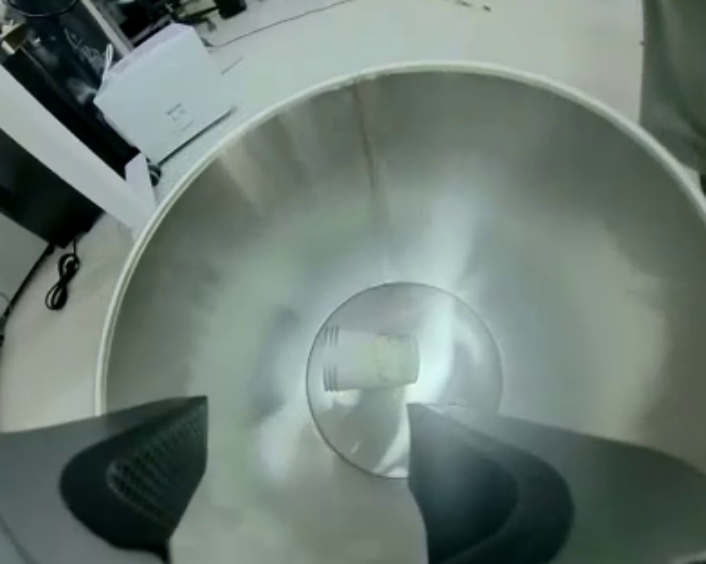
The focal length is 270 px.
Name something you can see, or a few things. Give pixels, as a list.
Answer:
- black cord (62, 282)
- cup (373, 357)

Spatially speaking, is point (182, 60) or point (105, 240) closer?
point (182, 60)

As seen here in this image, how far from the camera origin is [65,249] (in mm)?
574

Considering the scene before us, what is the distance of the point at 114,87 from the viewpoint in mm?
399

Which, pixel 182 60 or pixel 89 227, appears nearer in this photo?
pixel 182 60

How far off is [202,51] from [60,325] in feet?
2.662

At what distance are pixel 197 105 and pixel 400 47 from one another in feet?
1.990

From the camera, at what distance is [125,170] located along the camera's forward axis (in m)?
0.558

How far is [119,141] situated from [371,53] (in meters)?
0.770

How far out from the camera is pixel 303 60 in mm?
714

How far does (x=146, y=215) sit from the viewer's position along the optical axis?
0.430 metres

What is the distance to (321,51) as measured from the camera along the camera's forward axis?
28.41 inches

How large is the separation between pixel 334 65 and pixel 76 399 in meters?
1.094

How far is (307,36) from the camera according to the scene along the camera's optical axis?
799 millimetres

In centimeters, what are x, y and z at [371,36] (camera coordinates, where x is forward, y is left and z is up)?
(71.0, -9.4, 79.4)

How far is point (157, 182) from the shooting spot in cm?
59.2

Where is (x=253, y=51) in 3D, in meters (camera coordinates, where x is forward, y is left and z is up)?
(0.846, 0.370, 0.947)
